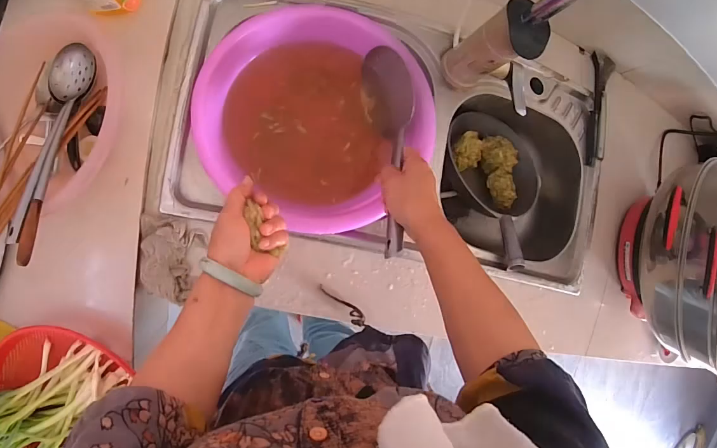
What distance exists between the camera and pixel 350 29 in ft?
1.841

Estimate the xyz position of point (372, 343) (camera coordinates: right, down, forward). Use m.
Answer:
(0.023, 0.158, 0.510)

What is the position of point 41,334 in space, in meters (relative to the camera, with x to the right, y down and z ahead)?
(-0.479, 0.164, 0.434)

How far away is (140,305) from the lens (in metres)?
0.498

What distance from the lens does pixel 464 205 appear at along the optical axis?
27.55 inches

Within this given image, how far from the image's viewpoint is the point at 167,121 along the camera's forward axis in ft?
1.645

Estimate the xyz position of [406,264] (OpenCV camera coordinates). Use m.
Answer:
(0.071, 0.058, 0.575)

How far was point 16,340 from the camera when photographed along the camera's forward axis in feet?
1.334

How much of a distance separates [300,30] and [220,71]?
0.480ft

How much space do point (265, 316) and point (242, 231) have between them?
50.0 centimetres

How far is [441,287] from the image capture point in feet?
1.359

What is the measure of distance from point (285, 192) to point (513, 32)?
15.91 inches

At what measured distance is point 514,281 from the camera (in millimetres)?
601

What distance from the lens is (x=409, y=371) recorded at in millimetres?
425

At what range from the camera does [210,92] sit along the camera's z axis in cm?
51.3
